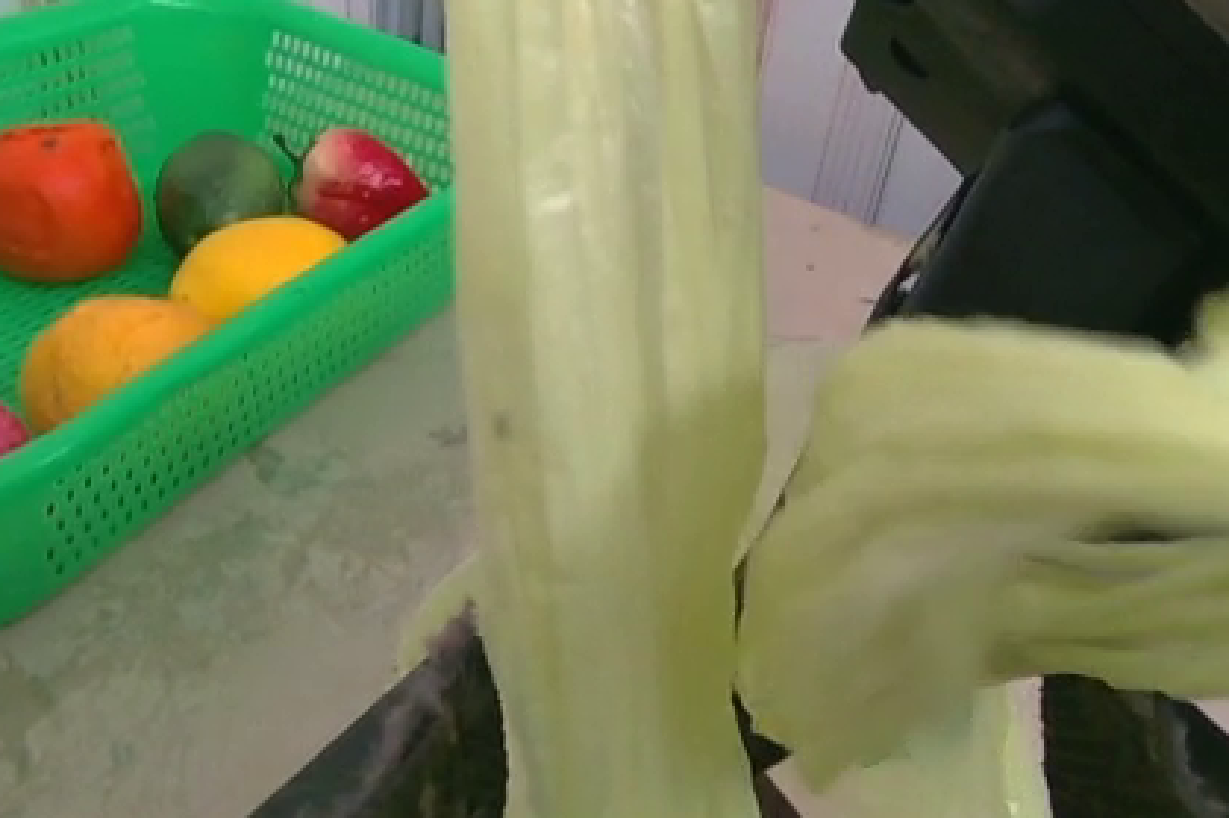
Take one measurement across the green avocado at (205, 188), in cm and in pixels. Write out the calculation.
Actual span ~ 6.0 cm
Edges: (158, 209), (277, 159)
Apparent span = sqrt((277 - 158)**2 + (209 - 159)**2) = 129 px
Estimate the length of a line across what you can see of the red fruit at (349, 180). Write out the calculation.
Actual span ~ 5.7 cm
Edges: (296, 194), (407, 166)
Apparent span = sqrt((407 - 296)**2 + (194 - 166)**2) = 114 px
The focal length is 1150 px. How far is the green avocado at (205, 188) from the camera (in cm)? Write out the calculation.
Depth = focal length * actual span / apparent span = 1150 * 6.0 / 129 = 53.5 cm
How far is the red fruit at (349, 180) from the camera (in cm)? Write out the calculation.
Depth = focal length * actual span / apparent span = 1150 * 5.7 / 114 = 57.5 cm
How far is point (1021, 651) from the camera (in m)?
0.084
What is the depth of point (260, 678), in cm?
39.5
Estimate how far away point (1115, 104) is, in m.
0.103
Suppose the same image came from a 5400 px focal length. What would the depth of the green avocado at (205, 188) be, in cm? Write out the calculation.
Depth = focal length * actual span / apparent span = 5400 * 6.0 / 129 = 251.2 cm
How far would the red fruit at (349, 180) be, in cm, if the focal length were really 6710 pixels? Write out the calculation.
Depth = focal length * actual span / apparent span = 6710 * 5.7 / 114 = 335.5 cm
